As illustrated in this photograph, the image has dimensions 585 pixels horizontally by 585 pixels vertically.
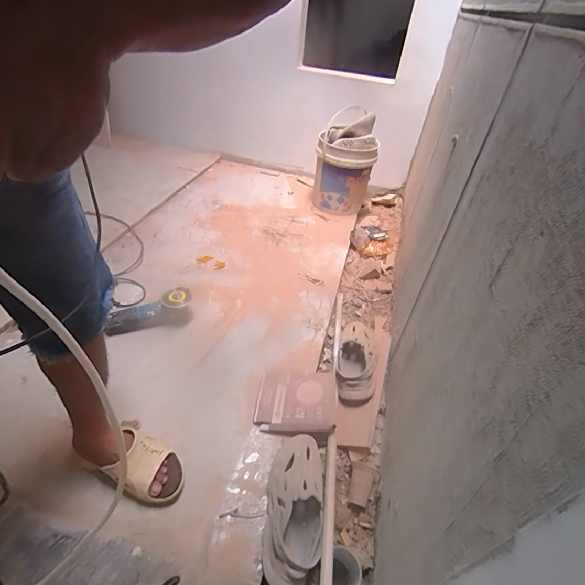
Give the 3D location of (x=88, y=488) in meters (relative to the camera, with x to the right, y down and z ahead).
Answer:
(-0.427, 0.410, 0.750)

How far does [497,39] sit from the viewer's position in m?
0.720

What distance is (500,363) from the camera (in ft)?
1.330

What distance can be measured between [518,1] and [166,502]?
1.159 m

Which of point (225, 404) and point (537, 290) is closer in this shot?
point (537, 290)

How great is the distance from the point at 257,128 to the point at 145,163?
0.678 meters

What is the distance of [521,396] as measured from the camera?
1.134 ft

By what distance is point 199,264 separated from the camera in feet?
4.339

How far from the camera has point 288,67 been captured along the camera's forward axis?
6.039 ft

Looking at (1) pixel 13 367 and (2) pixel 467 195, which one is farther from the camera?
(1) pixel 13 367

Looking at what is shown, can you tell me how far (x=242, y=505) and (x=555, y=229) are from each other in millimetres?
743

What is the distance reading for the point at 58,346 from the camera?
0.598m

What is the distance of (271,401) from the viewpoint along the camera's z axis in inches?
36.25

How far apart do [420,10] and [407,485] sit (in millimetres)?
1559

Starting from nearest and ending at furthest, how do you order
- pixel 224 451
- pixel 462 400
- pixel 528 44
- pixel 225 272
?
pixel 462 400
pixel 528 44
pixel 224 451
pixel 225 272

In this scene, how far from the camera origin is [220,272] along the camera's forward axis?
130.7 cm

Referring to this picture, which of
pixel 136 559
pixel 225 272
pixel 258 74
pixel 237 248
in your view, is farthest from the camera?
pixel 258 74

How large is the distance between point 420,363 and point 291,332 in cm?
48.6

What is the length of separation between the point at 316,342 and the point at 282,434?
327mm

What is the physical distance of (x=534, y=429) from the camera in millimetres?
313

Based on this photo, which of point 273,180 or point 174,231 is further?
point 273,180

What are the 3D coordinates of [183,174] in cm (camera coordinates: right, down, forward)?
(-55.7, -60.2, 183.2)

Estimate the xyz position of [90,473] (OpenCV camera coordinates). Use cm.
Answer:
(-44.0, 39.4, 77.9)
